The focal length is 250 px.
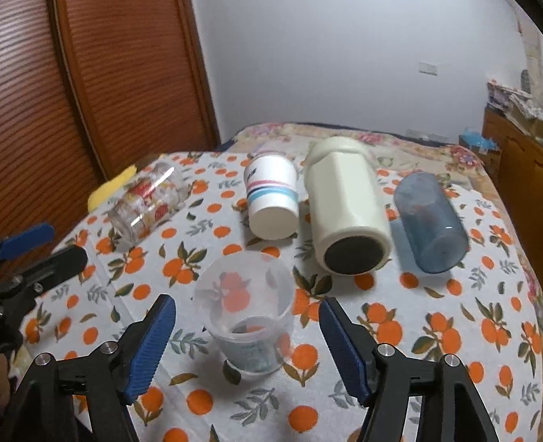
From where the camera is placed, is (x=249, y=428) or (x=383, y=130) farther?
(x=383, y=130)

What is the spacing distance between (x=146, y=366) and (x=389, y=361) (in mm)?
84

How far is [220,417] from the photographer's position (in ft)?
0.430

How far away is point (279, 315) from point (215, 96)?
96.83 inches

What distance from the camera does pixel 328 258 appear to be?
206 mm

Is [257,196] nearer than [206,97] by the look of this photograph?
Yes

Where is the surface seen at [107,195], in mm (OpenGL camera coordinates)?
(-431, 74, -545)

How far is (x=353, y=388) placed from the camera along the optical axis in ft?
0.210

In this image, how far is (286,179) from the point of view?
0.885ft

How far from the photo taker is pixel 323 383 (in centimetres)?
15.0

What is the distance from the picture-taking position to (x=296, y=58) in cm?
173.5

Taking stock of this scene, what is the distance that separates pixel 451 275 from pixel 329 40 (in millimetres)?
2033

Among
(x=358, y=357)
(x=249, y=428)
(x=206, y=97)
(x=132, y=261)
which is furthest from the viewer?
(x=206, y=97)

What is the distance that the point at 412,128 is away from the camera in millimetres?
1790

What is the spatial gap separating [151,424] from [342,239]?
0.688 ft

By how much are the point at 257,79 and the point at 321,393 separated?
2278 mm

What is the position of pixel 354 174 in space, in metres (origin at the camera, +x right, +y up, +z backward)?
(0.080, 0.045, -0.224)

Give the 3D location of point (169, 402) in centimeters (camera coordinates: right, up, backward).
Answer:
(-7.4, -13.7, -13.8)

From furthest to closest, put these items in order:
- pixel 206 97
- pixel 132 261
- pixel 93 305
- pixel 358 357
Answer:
pixel 206 97 → pixel 132 261 → pixel 93 305 → pixel 358 357

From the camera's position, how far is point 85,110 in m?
0.591

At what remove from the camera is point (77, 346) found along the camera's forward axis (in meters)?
0.166

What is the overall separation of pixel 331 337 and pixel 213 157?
1.426 ft

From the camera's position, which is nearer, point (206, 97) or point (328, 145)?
point (328, 145)
